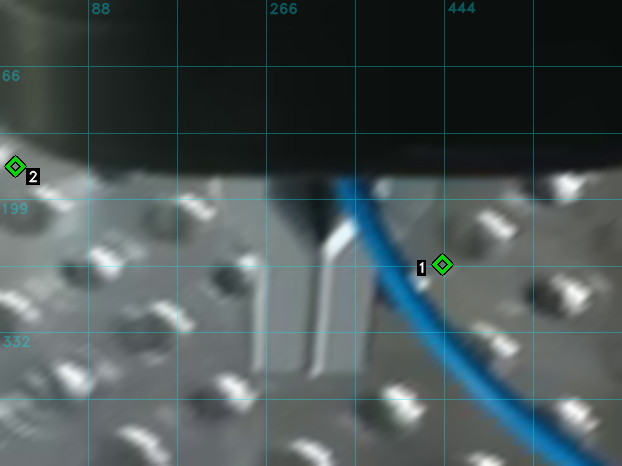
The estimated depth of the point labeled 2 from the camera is 0.190 m.
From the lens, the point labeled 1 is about 0.178 m away.
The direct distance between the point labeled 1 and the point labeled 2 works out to 0.062 m.
